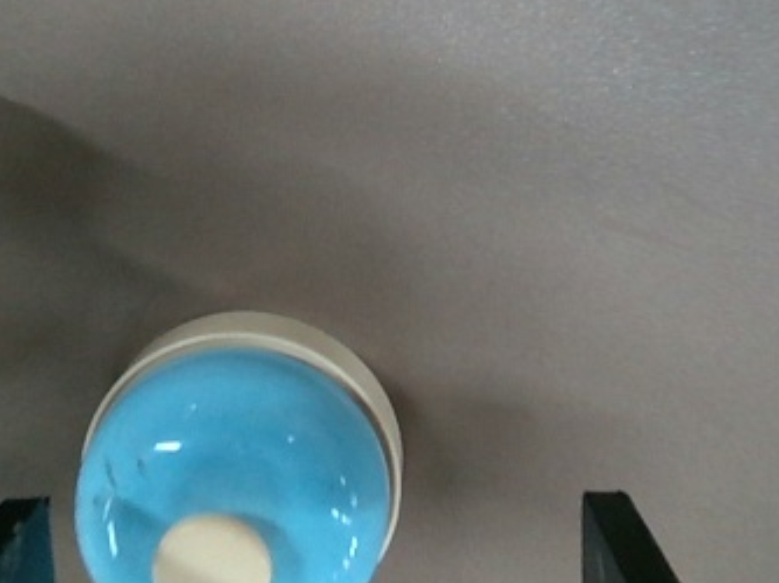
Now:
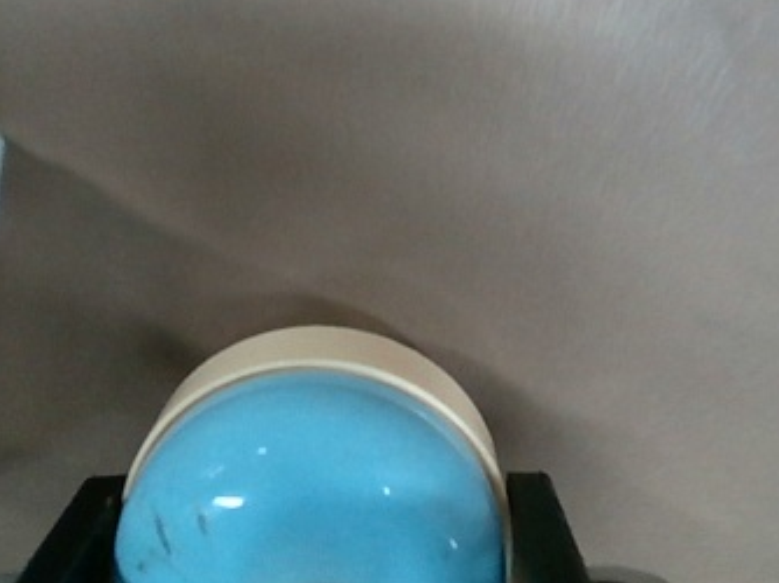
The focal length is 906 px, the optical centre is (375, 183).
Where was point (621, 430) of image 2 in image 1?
[543, 327]
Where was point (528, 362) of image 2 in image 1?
[455, 267]
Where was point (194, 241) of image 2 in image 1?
[148, 168]
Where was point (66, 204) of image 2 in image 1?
[30, 139]
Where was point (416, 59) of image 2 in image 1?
out of view
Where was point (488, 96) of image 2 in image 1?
[406, 25]
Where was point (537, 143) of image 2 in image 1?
[452, 65]
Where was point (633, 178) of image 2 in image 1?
[539, 93]
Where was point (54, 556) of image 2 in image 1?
on the gripper
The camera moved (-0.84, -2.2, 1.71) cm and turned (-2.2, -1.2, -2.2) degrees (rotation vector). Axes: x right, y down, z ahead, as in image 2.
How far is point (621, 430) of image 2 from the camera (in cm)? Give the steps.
In image 1: (543, 327)
Lens distortion: small
Without the rotation = (543, 327) rotated by (2.2, 1.2, 2.2) degrees = (557, 299)
Parallax in y = 299 - 430 = -131 px
Pixels from centre = 299 - 183 = 116 px
Depth = (focal length × move down - pixels from centre × move ahead) / parallax = (906 × (-2.2) - 116 × 1.71) / (-131) = (-1993.2 - 198.36) / (-131) = -2191.56 / (-131) = 16.7 cm
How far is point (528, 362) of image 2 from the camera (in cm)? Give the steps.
In image 1: (455, 267)
Lens distortion: small
Without the rotation = (455, 267) rotated by (2.2, 1.2, 2.2) degrees = (471, 236)
Parallax in y = 236 - 362 = -126 px
Pixels from centre = 236 - 183 = 53 px
Depth = (focal length × move down - pixels from centre × move ahead) / parallax = (906 × (-2.2) - 53 × 1.71) / (-126) = (-1993.2 - 90.63) / (-126) = -2083.83 / (-126) = 16.5 cm
